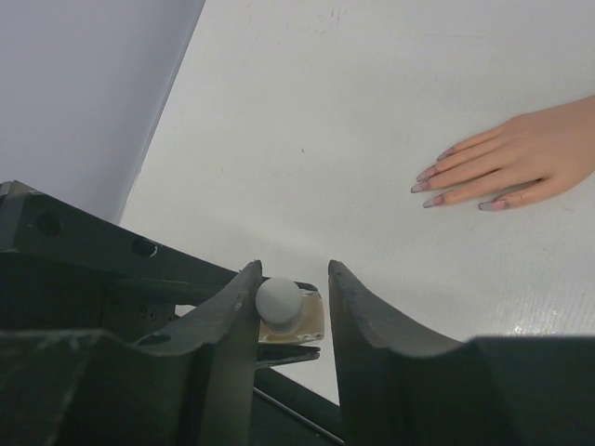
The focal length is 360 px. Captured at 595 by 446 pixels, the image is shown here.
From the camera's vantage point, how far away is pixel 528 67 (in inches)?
14.99

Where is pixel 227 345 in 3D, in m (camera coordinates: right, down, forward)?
(-0.017, 0.027, 0.084)

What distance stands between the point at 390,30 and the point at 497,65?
0.14 metres

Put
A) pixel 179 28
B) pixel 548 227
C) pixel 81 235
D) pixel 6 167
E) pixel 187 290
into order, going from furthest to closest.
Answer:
pixel 179 28 → pixel 6 167 → pixel 548 227 → pixel 187 290 → pixel 81 235

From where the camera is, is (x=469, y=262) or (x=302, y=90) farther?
(x=302, y=90)

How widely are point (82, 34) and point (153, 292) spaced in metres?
0.58

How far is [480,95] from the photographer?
39.6cm

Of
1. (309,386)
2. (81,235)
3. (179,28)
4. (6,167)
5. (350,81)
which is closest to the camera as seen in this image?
(81,235)

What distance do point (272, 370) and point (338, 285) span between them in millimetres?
355

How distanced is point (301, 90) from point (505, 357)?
20.01 inches

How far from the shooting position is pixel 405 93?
0.43 meters

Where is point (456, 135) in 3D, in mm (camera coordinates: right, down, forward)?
(175, -102, 399)

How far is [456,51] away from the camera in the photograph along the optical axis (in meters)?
0.42

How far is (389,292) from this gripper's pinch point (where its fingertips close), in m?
0.27

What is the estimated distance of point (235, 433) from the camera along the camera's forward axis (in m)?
0.10

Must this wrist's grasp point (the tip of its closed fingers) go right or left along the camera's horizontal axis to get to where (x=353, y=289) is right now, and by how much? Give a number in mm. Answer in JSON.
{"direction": "right", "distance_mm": 18}

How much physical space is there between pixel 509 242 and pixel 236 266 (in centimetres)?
32.3

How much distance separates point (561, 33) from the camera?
37.4cm

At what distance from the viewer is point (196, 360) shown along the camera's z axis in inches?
2.38

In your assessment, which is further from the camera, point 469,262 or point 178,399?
point 469,262

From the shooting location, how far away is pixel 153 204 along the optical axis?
582 millimetres

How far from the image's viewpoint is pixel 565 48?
369 mm

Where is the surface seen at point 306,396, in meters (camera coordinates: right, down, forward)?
(0.009, 0.193, 0.413)

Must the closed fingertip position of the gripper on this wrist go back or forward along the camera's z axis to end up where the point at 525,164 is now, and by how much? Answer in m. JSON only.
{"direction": "forward", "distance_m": 0.187}

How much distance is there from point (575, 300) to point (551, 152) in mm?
136

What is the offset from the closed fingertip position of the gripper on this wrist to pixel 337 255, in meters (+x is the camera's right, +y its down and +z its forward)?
(0.047, 0.015, 0.281)

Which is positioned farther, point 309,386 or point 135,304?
point 309,386
